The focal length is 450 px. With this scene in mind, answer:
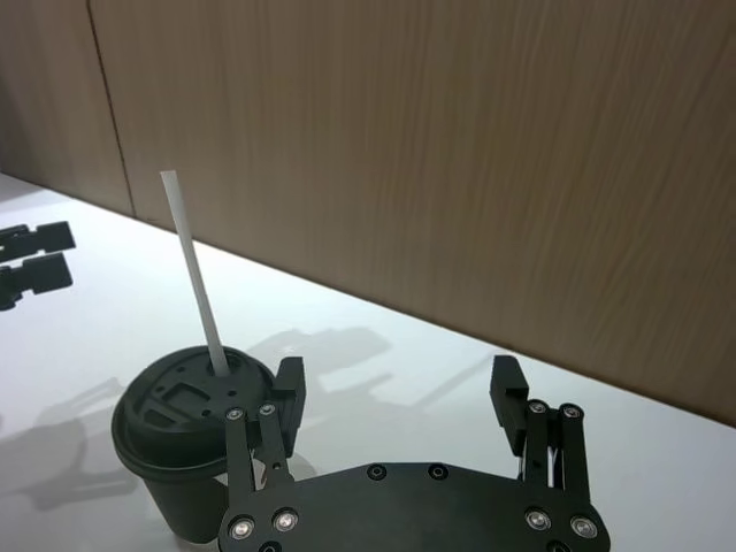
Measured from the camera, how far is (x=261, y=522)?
0.358ft

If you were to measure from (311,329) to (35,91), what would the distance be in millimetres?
590

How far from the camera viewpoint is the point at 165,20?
19.18 inches

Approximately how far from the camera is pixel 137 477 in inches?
12.66

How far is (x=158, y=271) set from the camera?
546mm

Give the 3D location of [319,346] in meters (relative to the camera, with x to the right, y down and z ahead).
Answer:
(-0.051, 0.071, 0.454)

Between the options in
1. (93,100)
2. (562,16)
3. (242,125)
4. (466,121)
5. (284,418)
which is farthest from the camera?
(93,100)

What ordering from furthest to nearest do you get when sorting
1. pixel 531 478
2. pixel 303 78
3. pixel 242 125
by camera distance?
pixel 242 125 > pixel 303 78 > pixel 531 478

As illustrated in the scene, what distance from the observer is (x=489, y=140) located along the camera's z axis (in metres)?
0.372

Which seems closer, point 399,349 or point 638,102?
point 638,102

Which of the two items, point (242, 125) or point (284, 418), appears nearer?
point (284, 418)

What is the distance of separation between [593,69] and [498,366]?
0.831ft

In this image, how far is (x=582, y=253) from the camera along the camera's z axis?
1.231 feet

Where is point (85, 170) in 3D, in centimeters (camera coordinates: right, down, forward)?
(-45.0, -16.6, 70.8)

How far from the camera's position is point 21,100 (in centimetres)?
70.7

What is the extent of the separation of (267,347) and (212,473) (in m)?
0.222

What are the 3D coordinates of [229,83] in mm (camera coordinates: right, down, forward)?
(-151, -207, 483)

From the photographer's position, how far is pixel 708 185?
0.308m

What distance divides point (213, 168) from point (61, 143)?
33.5cm

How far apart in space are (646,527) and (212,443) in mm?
303

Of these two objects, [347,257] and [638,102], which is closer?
[638,102]

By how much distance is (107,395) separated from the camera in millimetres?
381

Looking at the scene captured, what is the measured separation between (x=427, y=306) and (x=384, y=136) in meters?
0.183
